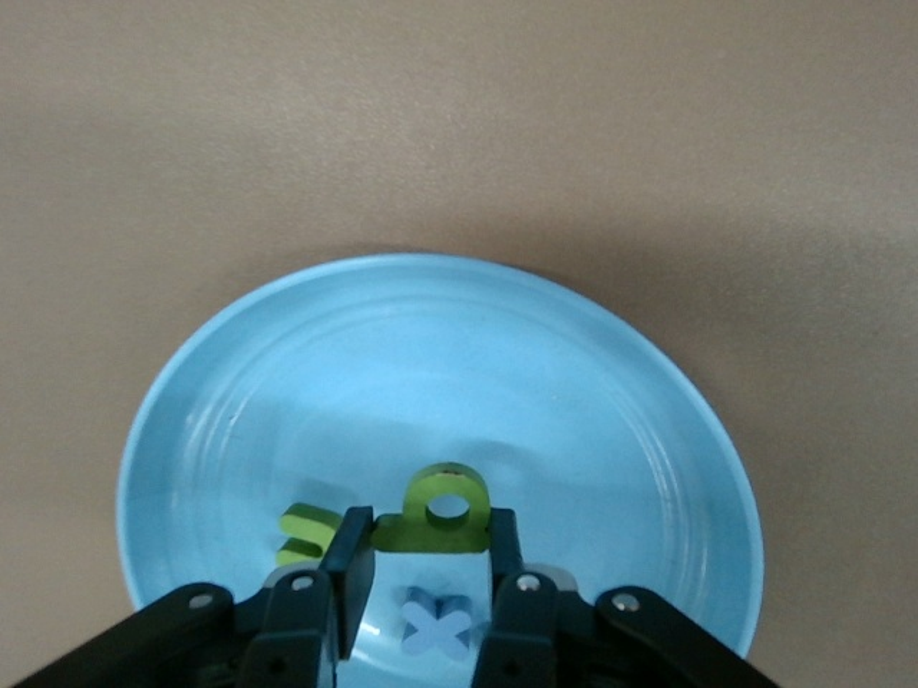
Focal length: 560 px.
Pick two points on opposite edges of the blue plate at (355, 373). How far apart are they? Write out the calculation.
Real size ≈ 17.5 cm
Edges: (137, 418), (740, 465)
Apparent size = √((740 - 137)² + (465 - 418)²) = 605 px
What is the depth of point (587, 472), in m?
0.181
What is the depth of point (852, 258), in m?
0.160
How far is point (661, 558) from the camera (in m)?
0.183
